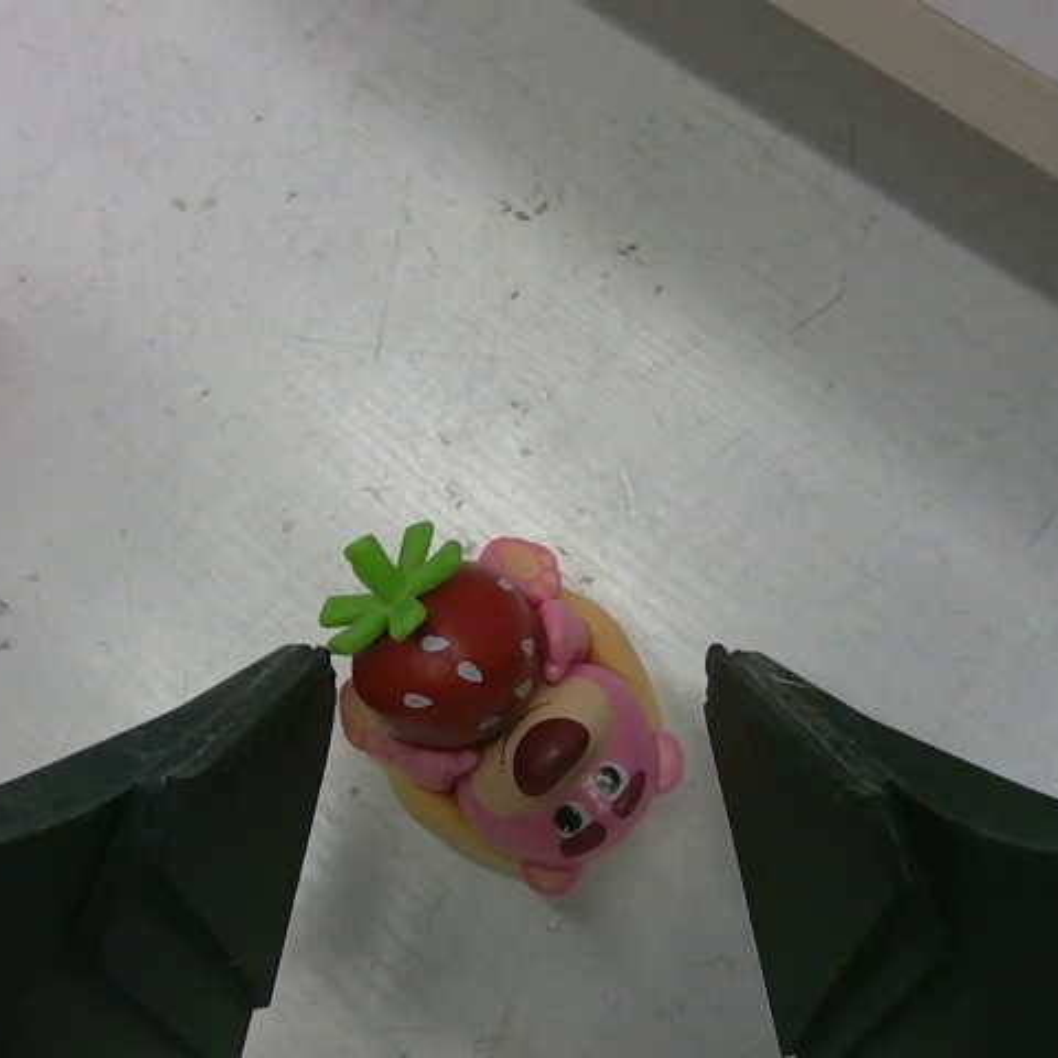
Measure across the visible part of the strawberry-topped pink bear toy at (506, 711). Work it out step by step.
Actual size ~ 6.5 cm
Edges: (355, 544), (623, 840)
Apparent size = sqrt((623 - 355)**2 + (840 - 544)**2) = 399 px
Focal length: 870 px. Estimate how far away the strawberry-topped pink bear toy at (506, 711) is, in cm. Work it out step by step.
Distance = focal length * actual size / apparent size = 870 * 6.5 / 399 = 14.2 cm
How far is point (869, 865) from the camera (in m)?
0.085
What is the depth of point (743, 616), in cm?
18.2
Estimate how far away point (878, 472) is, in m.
0.189
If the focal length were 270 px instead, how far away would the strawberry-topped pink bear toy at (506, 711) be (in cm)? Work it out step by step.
Distance = focal length * actual size / apparent size = 270 * 6.5 / 399 = 4.4 cm
